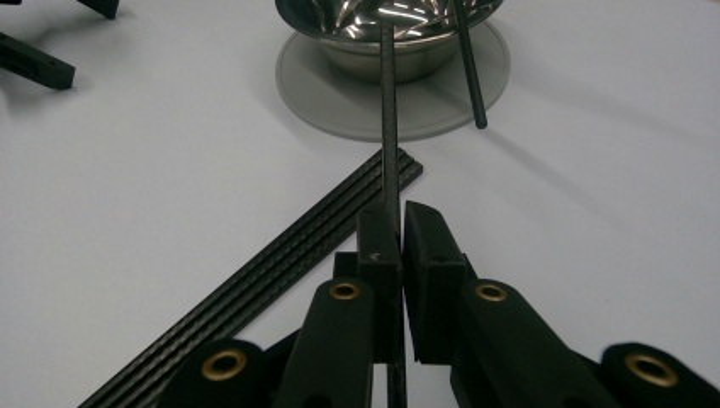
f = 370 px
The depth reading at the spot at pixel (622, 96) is 0.223 m.
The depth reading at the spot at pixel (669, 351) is 0.143 m.
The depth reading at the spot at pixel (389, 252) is 0.077 m.
